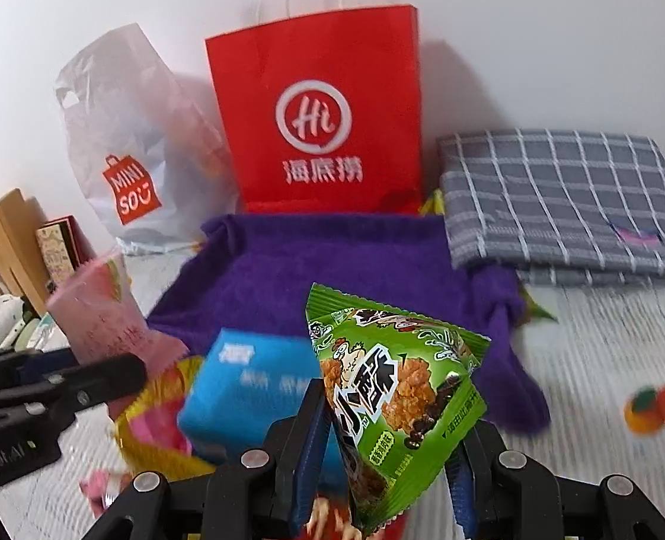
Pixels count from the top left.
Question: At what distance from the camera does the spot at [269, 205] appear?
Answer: 18.1 inches

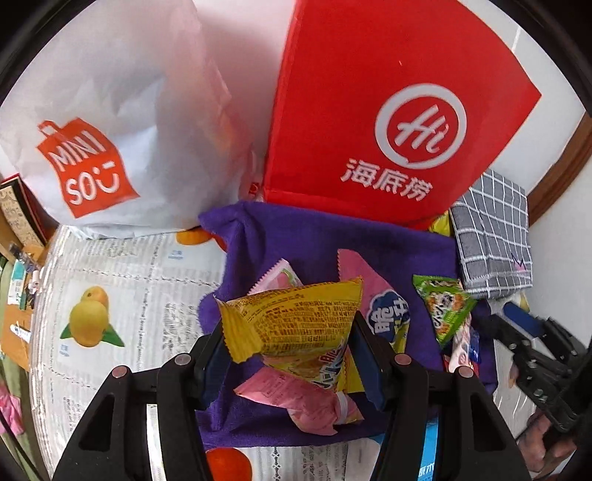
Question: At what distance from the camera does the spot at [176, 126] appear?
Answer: 4.4 inches

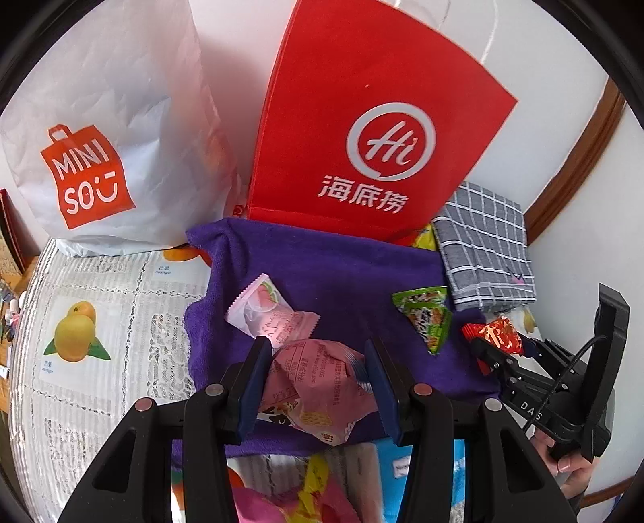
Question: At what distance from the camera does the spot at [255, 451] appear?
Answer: 5.3 inches

